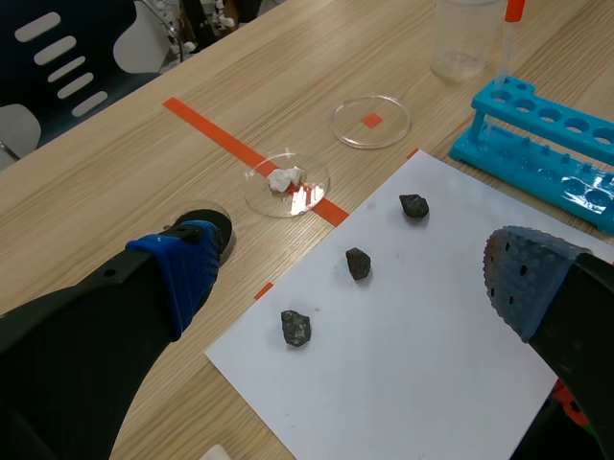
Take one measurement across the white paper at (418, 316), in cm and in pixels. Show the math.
Physical size ≈ 21.0 cm
Edges: (334, 232), (528, 425)
Size in pixels = √((528 − 334)² + (425 − 232)²) = 274 px
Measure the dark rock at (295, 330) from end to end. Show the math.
Physical size ≈ 2.7 cm
Edges: (295, 311), (295, 346)
Size in pixels = 346 − 311 = 35 px
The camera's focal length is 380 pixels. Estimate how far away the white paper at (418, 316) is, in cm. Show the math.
Distance = focal length × physical size ÷ size in pixels = 380 × 21.0 ÷ 274 = 29.1 cm
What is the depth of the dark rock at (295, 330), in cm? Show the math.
Distance = focal length × physical size ÷ size in pixels = 380 × 2.7 ÷ 35 = 29.3 cm
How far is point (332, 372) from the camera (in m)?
0.286
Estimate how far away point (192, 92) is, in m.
0.517
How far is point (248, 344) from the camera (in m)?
0.306
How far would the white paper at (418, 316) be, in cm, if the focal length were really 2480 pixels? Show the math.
Distance = focal length × physical size ÷ size in pixels = 2480 × 21.0 ÷ 274 = 190.1 cm
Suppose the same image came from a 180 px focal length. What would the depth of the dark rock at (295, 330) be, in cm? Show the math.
Distance = focal length × physical size ÷ size in pixels = 180 × 2.7 ÷ 35 = 13.9 cm
